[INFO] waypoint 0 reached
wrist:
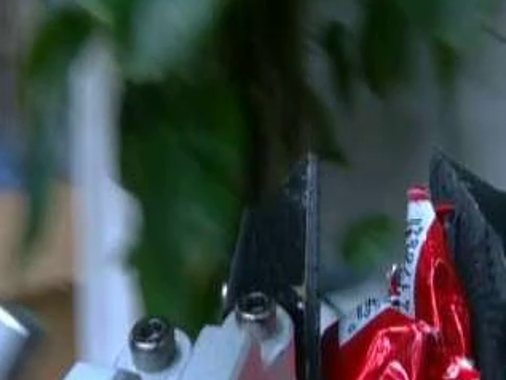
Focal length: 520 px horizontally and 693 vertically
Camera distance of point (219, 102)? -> About 59.6cm
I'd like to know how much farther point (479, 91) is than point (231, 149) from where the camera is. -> About 31.7cm
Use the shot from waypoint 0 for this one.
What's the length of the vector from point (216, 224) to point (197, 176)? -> About 4.9cm
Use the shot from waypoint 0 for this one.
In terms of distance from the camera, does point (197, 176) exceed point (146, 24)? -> Yes
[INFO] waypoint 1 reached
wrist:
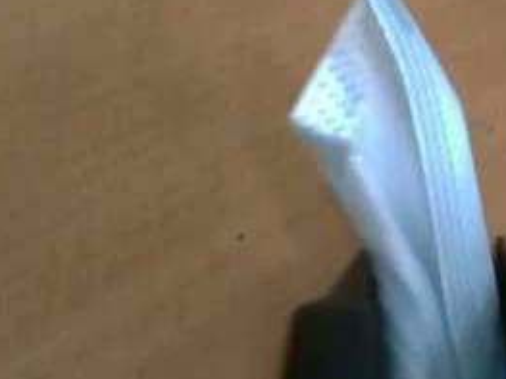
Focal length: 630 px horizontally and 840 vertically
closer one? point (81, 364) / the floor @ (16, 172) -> Point (81, 364)
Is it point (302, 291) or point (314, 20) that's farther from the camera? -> Point (314, 20)
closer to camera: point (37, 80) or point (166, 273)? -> Point (166, 273)
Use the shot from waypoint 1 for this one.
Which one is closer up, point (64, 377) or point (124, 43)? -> Point (64, 377)
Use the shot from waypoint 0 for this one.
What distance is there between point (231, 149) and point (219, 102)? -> About 5.4cm
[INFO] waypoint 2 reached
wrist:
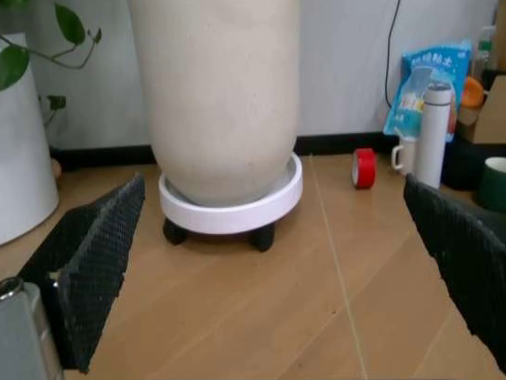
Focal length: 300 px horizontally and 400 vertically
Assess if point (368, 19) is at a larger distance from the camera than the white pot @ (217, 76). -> Yes
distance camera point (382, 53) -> About 104.6cm
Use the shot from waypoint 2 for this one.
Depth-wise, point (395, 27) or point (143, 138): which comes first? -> Point (395, 27)
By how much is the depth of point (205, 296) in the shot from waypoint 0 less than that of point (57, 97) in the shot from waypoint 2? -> 52.5cm
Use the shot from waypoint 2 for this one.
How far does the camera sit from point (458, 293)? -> About 9.9cm
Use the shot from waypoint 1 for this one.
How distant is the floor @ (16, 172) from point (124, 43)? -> About 3.7cm
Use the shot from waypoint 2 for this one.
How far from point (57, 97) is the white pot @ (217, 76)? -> About 81.0cm
